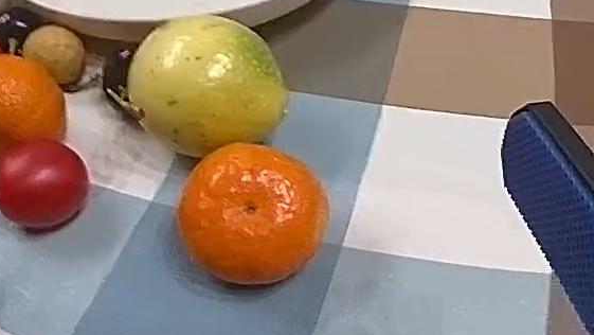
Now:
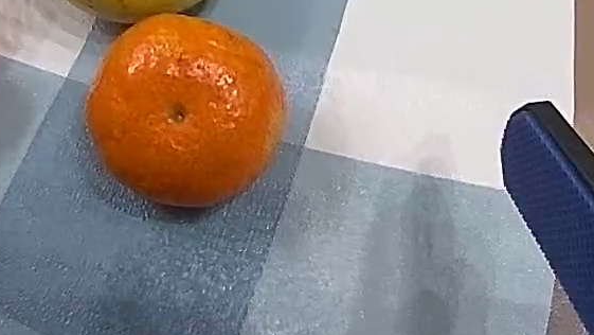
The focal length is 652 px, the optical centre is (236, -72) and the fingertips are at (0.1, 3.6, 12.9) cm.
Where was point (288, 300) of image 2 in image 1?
out of view
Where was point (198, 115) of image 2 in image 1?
[265, 209]
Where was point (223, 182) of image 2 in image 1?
[284, 262]
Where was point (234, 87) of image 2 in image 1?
[292, 189]
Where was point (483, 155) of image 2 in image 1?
[489, 246]
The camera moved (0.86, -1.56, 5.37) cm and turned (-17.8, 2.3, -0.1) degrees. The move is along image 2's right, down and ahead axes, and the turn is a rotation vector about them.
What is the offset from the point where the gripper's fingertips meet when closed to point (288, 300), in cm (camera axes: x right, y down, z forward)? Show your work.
Same point in image 1: out of view, so can't triangulate
Depth ≈ 12.6 cm
Right of the camera ≈ 1.2 cm
Down from the camera ≈ 8.2 cm
From the fingertips = (right, down, depth) - fingertips = (1.2, 8.2, 12.6) - (0.1, 3.6, 12.9) = (1.1, 4.6, -0.3) cm
Would the fingertips close on that exact spot? no
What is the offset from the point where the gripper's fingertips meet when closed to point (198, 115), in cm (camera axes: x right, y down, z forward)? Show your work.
Same point in image 1: (265, 209)
Lens distortion: too large to triangulate
Depth ≈ 12.5 cm
Right of the camera = (x - centre x) × depth / focal length = (198 - 236) × 12.5 / 652 = -0.7 cm
Down from the camera = (y - centre y) × depth / focal length = (115 - (-72)) × 12.5 / 652 = 3.6 cm
From the fingertips = (right, down, depth) - fingertips = (-0.7, 3.6, 12.5) - (0.1, 3.6, 12.9) = (-0.8, 0.0, -0.4) cm
Would the fingertips close on that exact spot? yes
